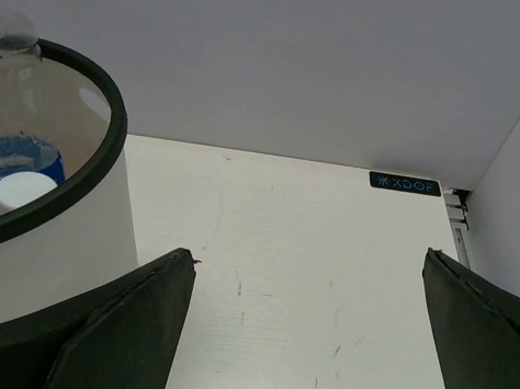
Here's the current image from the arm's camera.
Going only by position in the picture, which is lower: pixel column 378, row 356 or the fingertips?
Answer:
In the picture, pixel column 378, row 356 appears lower than the fingertips.
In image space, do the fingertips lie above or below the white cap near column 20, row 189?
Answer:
In the photo, the fingertips are below the white cap near column 20, row 189.
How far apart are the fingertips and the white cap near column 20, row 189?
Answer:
Straight-line range from the fingertips to the white cap near column 20, row 189: 8 inches.
